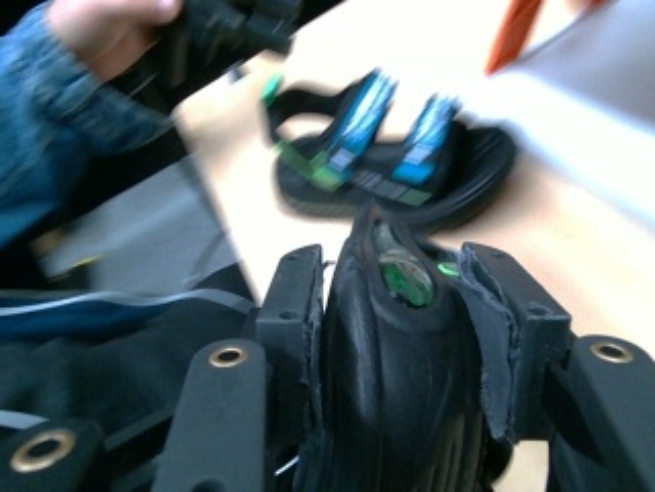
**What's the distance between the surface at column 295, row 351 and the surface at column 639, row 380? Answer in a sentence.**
Between the surface at column 295, row 351 and the surface at column 639, row 380, the distance is 0.052 m.

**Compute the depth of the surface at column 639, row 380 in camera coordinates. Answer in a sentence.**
The surface at column 639, row 380 has a depth from the camera of 0.060 m.

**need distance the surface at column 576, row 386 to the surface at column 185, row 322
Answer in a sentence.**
From the surface at column 576, row 386 to the surface at column 185, row 322 it is 0.418 m.

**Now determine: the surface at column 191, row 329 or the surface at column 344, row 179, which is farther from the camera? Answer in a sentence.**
In this photo, of the surface at column 191, row 329 and the surface at column 344, row 179, the more distant one is the surface at column 191, row 329.

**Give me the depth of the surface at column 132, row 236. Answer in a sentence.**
Relative to the camera, the surface at column 132, row 236 sits at a depth of 1.609 m.

